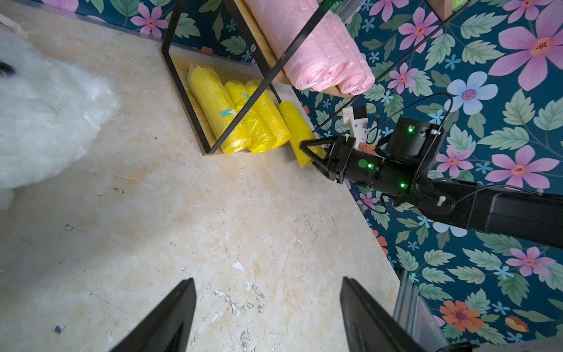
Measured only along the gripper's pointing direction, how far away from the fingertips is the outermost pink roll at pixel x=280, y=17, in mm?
Still 205 millimetres.
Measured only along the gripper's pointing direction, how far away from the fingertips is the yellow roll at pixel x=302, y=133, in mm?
Still 335 millimetres.
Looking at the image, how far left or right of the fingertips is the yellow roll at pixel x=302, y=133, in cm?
Probably 6.1 centimetres right.
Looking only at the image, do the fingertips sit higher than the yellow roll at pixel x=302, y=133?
No.
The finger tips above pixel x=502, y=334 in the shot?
Yes.
